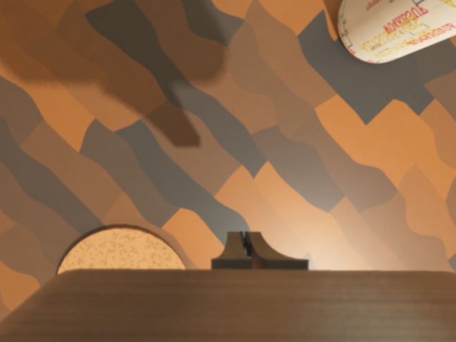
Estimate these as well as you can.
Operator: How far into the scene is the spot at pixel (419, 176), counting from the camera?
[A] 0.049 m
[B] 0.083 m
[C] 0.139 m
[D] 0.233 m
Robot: [D]
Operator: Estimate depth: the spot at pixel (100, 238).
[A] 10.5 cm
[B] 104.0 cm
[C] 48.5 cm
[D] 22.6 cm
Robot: [D]
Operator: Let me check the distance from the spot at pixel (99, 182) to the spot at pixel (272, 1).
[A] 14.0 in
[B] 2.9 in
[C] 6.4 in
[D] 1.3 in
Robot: [C]
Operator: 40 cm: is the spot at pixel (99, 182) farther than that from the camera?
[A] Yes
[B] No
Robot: [B]
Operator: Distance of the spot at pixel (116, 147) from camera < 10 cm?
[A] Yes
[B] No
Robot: [B]
